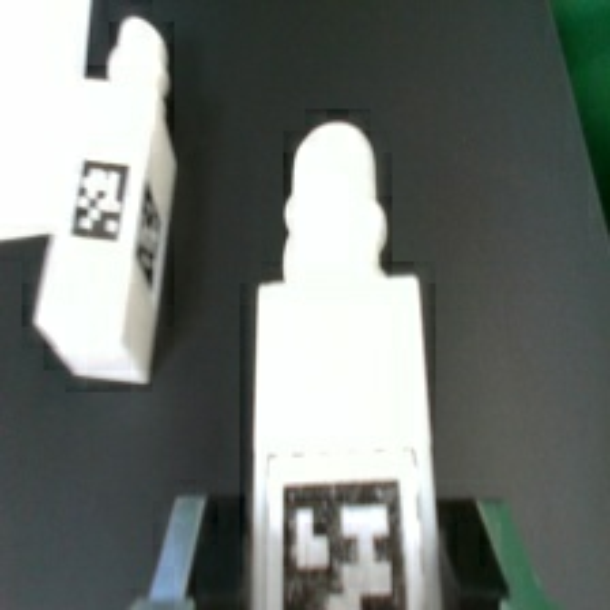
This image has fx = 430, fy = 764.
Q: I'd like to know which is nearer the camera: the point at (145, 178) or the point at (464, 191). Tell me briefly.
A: The point at (145, 178), by the look of it.
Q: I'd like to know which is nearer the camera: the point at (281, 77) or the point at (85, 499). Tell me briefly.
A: The point at (85, 499), by the look of it.
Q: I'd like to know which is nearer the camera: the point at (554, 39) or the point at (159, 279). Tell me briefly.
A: The point at (159, 279), by the look of it.
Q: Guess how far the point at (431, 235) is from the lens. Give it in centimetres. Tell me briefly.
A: Estimated at 20.4 cm.
